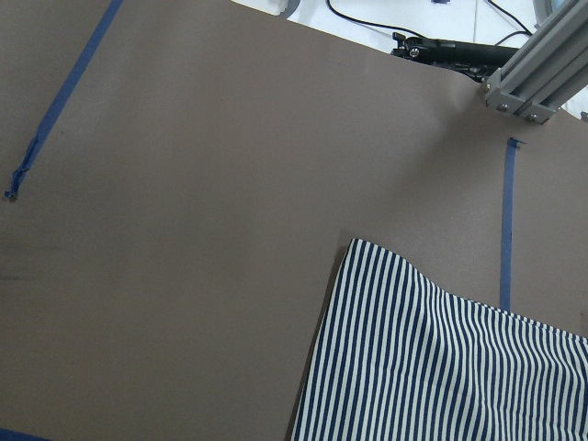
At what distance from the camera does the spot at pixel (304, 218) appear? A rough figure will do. 14 inches.
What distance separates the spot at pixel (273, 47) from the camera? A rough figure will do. 16 inches.
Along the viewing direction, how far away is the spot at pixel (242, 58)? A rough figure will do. 16 inches.
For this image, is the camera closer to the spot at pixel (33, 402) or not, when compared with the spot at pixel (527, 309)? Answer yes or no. Yes.
